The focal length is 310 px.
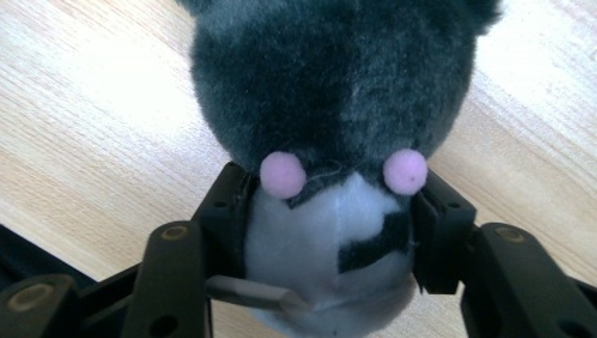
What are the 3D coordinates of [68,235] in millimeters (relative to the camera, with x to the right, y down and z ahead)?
(-97, 28, 128)

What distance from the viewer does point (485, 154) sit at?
0.357ft

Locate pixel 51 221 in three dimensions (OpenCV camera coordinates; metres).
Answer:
(-0.103, 0.022, 0.127)

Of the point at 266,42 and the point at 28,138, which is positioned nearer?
the point at 266,42

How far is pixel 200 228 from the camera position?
0.235 ft

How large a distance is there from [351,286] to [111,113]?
107 mm

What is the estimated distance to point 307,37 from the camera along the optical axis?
2.12 inches

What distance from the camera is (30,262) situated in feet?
0.443

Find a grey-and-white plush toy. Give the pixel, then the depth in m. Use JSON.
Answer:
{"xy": [331, 106], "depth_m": 0.057}

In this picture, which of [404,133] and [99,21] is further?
[99,21]

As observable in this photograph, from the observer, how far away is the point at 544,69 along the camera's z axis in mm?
101

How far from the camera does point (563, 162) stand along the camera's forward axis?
0.108 metres

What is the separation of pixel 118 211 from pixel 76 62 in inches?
2.31

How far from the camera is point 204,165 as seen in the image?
117 mm

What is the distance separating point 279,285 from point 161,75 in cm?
8.6

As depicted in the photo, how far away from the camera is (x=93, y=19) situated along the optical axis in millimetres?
108

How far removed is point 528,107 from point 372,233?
0.274 ft

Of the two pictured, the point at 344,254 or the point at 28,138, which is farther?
the point at 28,138
